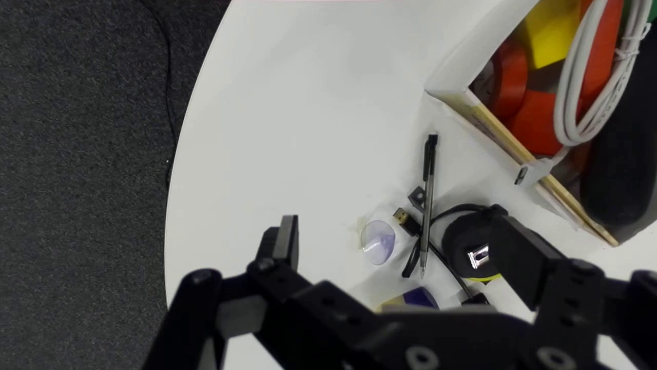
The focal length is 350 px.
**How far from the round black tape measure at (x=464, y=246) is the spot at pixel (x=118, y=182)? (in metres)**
1.134

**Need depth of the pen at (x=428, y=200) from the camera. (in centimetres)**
35.2

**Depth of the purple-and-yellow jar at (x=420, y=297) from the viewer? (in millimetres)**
367

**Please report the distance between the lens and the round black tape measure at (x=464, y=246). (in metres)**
0.342

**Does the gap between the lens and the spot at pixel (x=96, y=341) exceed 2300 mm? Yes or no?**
no

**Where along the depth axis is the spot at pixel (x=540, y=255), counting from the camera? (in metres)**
0.121

